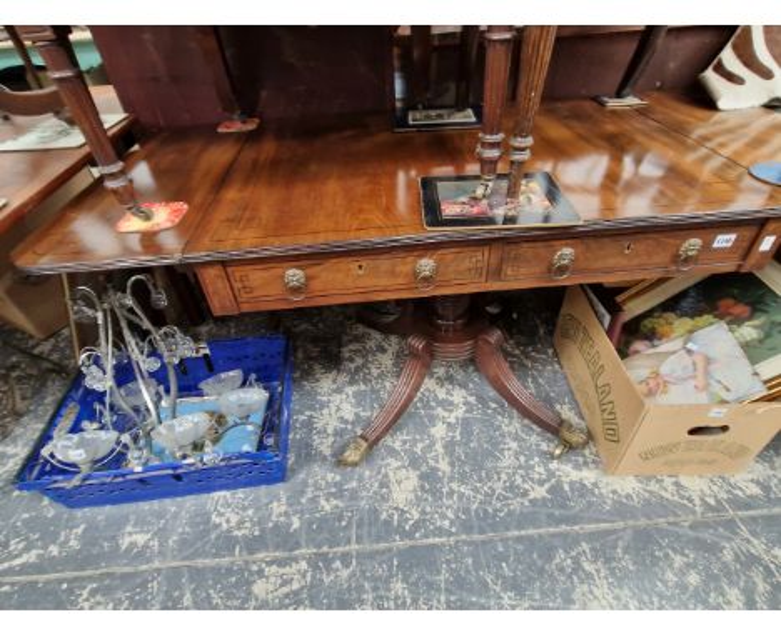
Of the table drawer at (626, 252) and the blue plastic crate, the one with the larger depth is the blue plastic crate.
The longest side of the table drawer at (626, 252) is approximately 415 mm.
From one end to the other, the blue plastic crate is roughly 580 mm.
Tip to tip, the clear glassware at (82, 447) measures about 143 mm.
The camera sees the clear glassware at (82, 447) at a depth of 950 mm.
